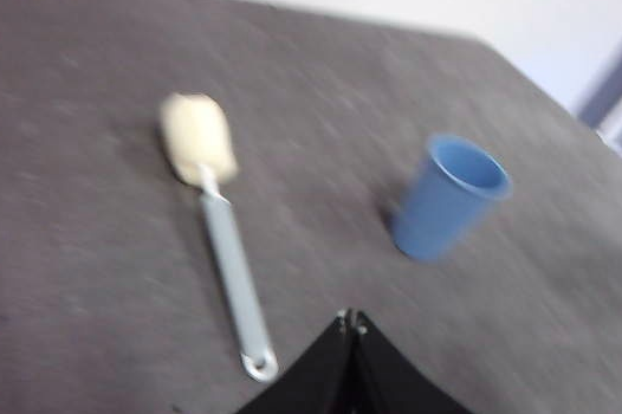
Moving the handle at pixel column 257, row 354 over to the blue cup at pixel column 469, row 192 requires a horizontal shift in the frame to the right.
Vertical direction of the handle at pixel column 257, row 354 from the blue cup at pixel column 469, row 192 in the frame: down
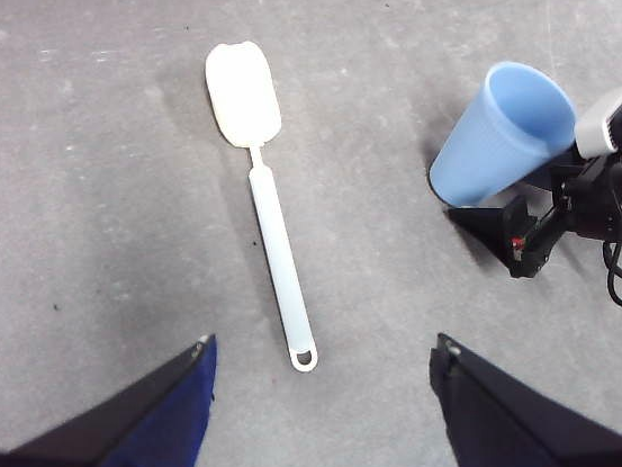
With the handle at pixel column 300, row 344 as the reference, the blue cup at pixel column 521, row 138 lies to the right in the picture.
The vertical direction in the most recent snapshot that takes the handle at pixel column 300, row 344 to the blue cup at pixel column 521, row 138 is up.
